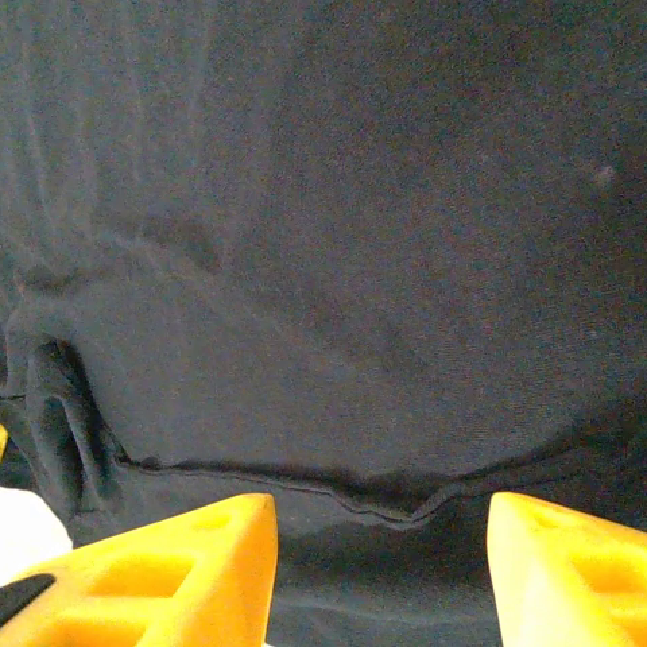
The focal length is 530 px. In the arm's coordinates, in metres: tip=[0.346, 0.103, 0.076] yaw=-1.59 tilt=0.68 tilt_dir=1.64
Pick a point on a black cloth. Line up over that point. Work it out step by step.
Black cloth: pixel (379, 266)
Where the gripper would land: (528, 368)
Offset right in the picture: about -0.047 m
Offset up in the picture: about 0.016 m
Picture right, in the arm's axes = (cos(yaw), sin(yaw)) = (cos(-1.59), sin(-1.59)) = (-0.019, -1.000)
Picture up, in the arm's axes = (-sin(yaw), cos(yaw)) = (1.000, -0.019)
Move = offset right * picture right + offset up * picture up = -0.047 * (-0.019, -1.000) + 0.016 * (1.000, -0.019) = (0.017, 0.047) m
Target = tip + move = (0.346, 0.103) + (0.017, 0.047) = (0.363, 0.150) m
Distance to move = sqrt(0.017^2 + 0.047^2) = 0.050 m
Lined up before moving (within 0.02 m)? 0.050 >= 0.02, so no
